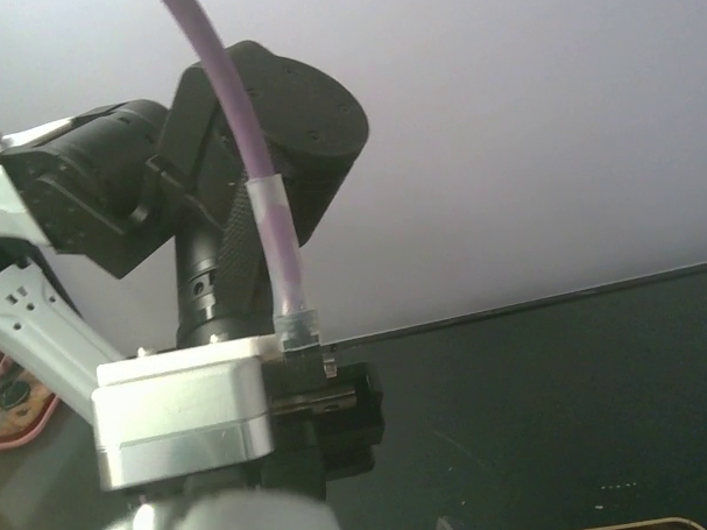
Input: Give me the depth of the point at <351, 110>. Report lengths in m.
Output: 0.199
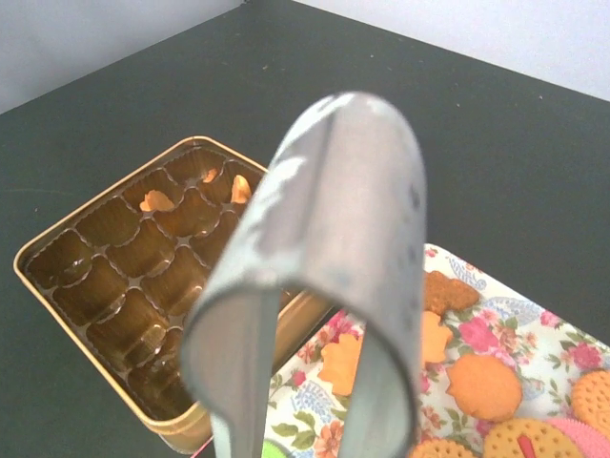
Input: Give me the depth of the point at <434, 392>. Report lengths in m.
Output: 0.261
